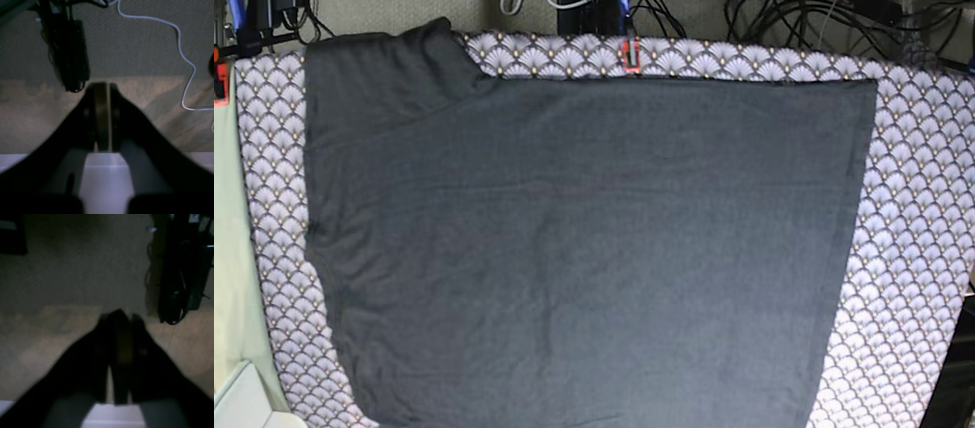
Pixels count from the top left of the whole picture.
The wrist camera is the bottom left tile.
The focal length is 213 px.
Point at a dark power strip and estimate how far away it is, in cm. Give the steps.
Pixel: (185, 275)
Endpoints: (163, 259), (213, 266)
Span in pixels = √((213 - 163)² + (266 - 259)²) = 50 px
Actual span ≈ 12.8 cm
Distance from the camera = focal length · actual span / span in pixels = 213 · 12.8 / 50 = 54.5 cm
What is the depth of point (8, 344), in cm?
84.2
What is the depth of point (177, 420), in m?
0.06
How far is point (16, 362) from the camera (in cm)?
91.6
